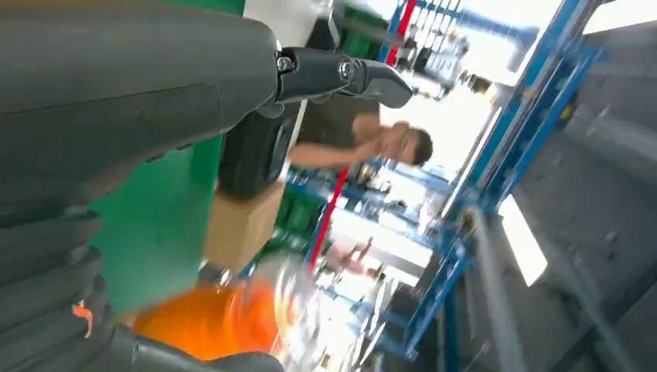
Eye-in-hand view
How much distance separates the camera from the surface at (325, 44), in millimetres?
=> approximately 1063 millimetres
